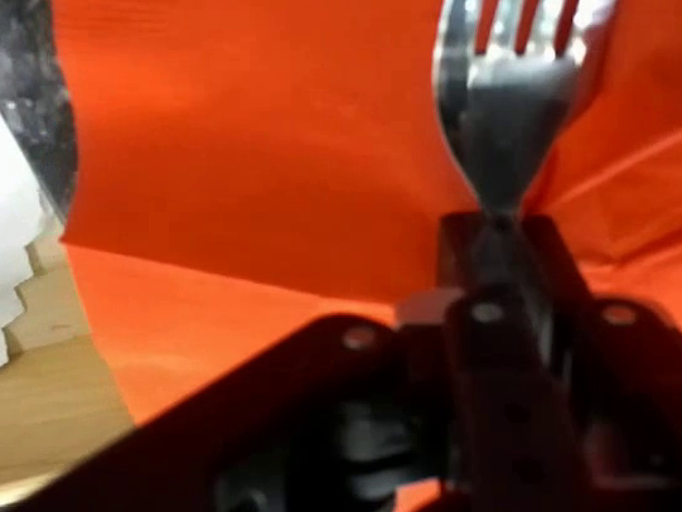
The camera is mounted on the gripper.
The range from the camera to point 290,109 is seven inches.
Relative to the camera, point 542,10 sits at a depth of seven inches.
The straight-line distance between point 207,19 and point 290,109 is one inch.
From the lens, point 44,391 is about sixteen inches away.
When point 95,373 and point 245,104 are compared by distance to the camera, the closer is point 245,104.
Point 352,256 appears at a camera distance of seven inches.
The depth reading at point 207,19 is seven inches.
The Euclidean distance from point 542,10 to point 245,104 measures two inches.
